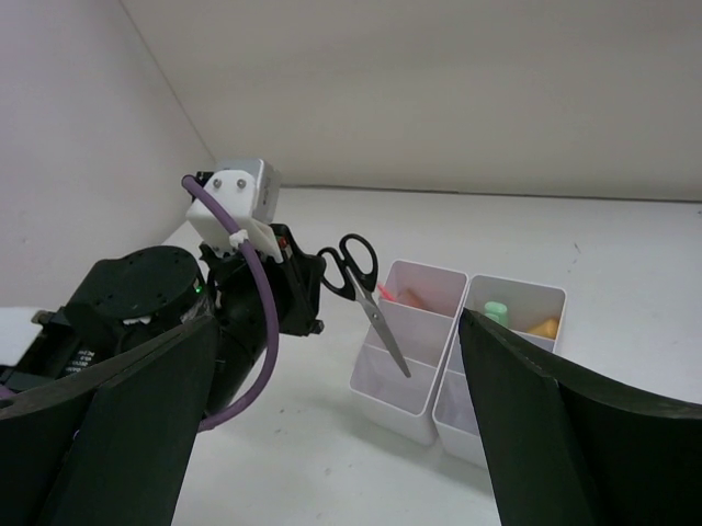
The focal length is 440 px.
the white plastic six-compartment organiser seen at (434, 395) depth along approach from fingertips (inches)	4
the white plastic six-compartment organiser horizontal side vs hand	right
